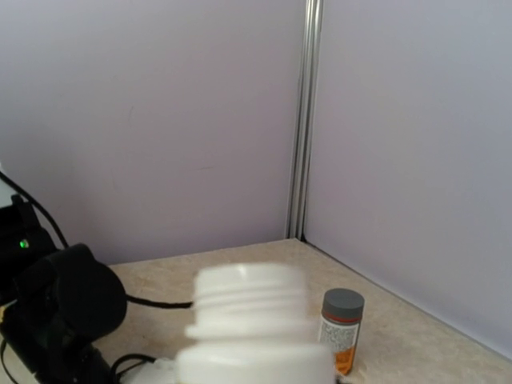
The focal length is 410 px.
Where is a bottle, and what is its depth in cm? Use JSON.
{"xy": [253, 330], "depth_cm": 7.1}
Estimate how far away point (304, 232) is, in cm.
105.1
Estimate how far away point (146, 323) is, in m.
0.593
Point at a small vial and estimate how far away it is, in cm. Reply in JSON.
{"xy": [344, 304], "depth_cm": 47.9}
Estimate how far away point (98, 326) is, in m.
0.260
